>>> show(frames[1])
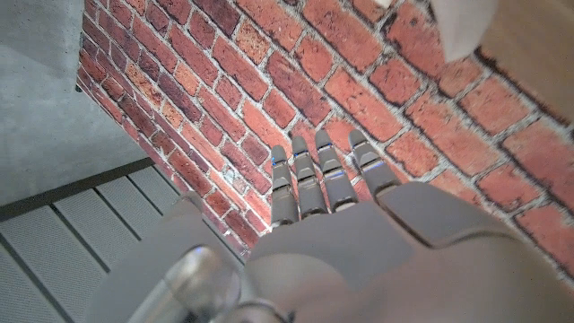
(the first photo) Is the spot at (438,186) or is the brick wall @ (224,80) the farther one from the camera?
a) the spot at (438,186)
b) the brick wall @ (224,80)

b

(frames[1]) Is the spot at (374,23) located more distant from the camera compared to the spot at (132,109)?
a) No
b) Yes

a

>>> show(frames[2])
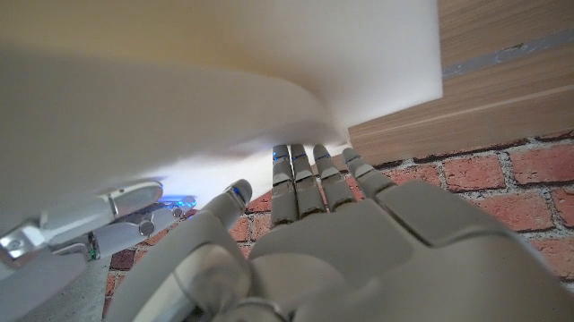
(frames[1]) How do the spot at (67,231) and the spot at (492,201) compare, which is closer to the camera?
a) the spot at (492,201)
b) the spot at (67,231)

a

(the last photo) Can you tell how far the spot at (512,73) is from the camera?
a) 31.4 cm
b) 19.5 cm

b

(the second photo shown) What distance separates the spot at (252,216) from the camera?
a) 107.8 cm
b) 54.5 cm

b

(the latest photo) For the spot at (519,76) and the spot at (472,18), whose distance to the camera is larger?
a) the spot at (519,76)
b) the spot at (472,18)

a

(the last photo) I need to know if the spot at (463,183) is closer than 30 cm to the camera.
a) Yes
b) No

b

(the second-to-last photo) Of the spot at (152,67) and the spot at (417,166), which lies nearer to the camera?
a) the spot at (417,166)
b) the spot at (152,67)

a

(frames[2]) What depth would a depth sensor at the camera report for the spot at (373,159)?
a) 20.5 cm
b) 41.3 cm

b

